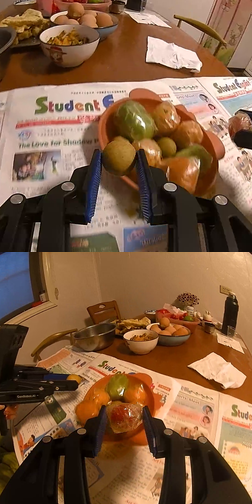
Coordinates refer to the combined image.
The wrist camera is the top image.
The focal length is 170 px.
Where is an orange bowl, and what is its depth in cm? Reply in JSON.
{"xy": [214, 144], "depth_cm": 19.7}
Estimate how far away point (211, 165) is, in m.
0.180
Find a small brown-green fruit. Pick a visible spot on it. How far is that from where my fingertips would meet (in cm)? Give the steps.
Where the fingertips would meet: at (117, 159), depth ~ 13.1 cm
Small brown-green fruit: at (118, 161), depth ~ 11.1 cm
Forward = object depth - fingertip depth = 11.1 - 13.1 = -2.0 cm
Right of the fingertips ~ 0.1 cm
Down from the fingertips ~ -0.4 cm
Distance = sqrt(forward**2 + right**2 + down**2) = sqrt((-2.0)**2 + 0.1**2 + (-0.4)**2) = 2.0 cm
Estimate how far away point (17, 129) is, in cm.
19.1
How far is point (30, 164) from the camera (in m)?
0.165
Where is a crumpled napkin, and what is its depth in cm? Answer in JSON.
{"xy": [173, 54], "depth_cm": 41.2}
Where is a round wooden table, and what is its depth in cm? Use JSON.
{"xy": [123, 49], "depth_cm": 39.3}
